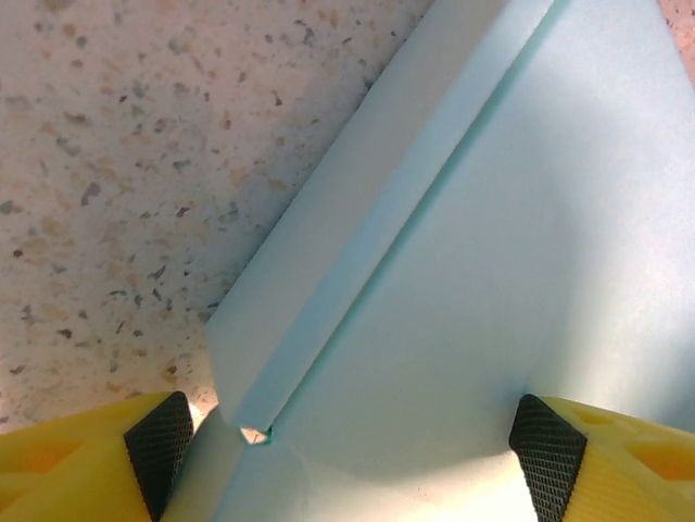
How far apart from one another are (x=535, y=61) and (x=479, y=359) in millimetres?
59

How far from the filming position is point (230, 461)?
0.239 ft

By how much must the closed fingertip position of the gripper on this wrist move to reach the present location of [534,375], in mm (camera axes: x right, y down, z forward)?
(43, -7, 6)

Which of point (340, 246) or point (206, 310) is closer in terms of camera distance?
point (340, 246)

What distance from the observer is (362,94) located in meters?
0.101

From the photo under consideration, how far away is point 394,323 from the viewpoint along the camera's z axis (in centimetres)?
7.7

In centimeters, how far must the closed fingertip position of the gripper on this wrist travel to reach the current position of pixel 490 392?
3.1

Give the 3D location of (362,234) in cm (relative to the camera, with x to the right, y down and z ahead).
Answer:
(0.2, -0.4, 7.0)

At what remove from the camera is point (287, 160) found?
97mm

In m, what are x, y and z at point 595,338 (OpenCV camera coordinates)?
(0.062, 0.020, 0.105)

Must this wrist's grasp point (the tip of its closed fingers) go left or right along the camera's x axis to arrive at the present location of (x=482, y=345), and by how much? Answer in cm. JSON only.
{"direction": "right", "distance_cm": 2.7}

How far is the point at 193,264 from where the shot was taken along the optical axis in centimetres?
9.4

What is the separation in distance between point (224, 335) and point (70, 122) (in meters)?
0.050

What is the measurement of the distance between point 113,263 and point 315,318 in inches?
1.87

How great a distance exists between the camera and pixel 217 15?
0.084m

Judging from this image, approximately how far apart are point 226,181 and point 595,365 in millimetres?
102

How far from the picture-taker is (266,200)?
9.8 centimetres

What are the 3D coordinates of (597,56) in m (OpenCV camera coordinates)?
(0.050, -0.040, 0.083)

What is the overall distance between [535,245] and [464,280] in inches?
0.75

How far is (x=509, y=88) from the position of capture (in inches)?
2.98

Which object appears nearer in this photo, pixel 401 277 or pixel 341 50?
pixel 401 277

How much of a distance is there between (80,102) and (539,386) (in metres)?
0.115

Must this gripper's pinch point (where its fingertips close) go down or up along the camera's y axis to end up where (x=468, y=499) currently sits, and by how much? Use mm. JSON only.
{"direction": "down", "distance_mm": 23}

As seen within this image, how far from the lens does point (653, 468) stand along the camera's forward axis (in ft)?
0.219

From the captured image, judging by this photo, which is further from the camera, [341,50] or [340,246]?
[341,50]
